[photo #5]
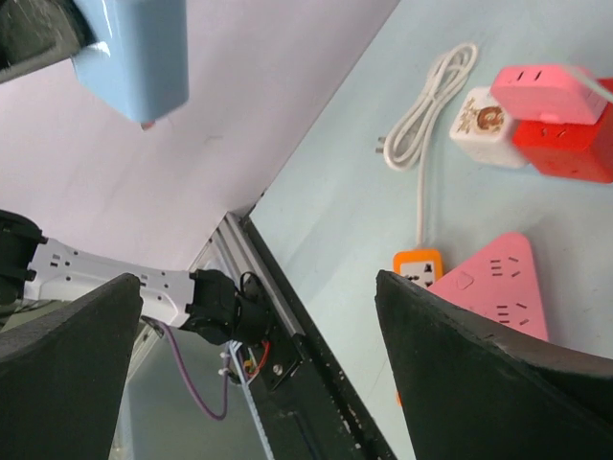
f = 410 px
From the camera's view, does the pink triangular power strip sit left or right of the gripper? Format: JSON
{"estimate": "right"}

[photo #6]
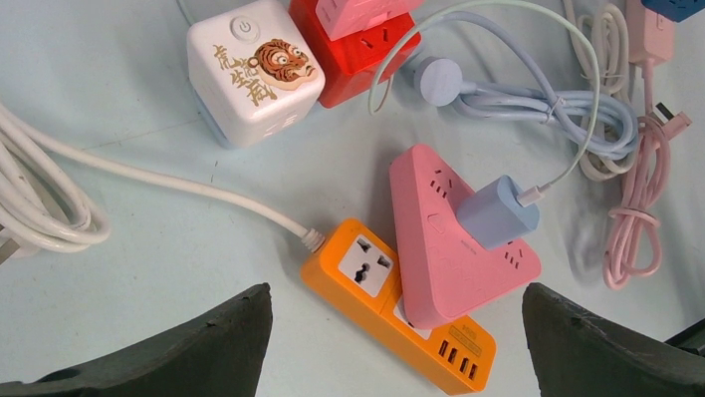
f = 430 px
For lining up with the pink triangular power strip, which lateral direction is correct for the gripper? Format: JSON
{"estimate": "right"}

